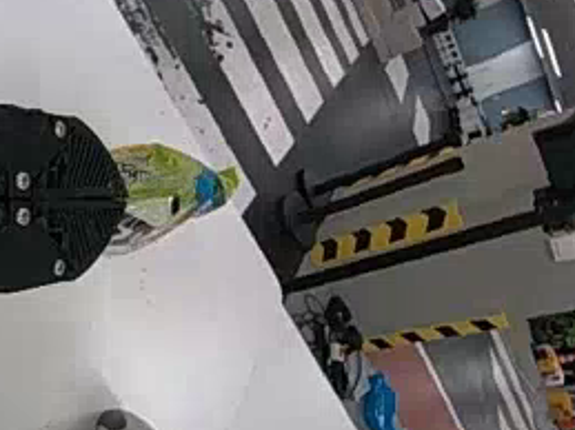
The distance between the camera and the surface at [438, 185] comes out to 2.58m.
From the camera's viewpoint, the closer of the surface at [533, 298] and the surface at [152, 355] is the surface at [152, 355].
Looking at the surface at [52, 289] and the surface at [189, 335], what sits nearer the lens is the surface at [52, 289].
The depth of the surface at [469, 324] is 2.52m.
